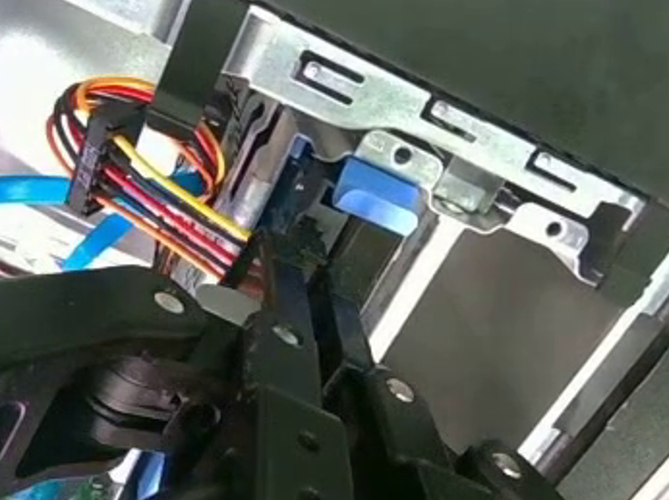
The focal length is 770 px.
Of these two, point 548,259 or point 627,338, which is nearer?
point 627,338

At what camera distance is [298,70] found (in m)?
0.133

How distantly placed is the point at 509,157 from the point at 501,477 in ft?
0.194

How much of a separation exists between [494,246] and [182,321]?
179mm

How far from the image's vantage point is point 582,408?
170 mm

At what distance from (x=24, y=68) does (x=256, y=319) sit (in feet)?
0.699

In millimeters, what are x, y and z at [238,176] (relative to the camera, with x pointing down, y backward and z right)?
(-19, -201, -25)

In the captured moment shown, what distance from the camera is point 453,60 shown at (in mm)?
133

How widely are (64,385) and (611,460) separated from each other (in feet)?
0.398

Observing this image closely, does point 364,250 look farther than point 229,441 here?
Yes

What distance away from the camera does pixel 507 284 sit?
9.74 inches

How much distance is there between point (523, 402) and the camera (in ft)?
0.660

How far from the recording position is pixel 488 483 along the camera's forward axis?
0.113 metres

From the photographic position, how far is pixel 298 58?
0.133 meters

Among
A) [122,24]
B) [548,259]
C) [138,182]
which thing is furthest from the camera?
[548,259]

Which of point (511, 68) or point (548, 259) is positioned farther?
point (548, 259)

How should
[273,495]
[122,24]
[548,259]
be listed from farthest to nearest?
[548,259], [122,24], [273,495]

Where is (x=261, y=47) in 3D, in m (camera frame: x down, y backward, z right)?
(-0.034, -0.131, -0.012)

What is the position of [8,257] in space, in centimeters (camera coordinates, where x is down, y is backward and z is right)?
(0.3, -31.0, -13.6)

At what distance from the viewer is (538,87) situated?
0.137 metres

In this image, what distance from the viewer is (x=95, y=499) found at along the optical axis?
13.39 inches

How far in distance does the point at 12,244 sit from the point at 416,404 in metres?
0.238

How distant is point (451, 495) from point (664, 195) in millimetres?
79
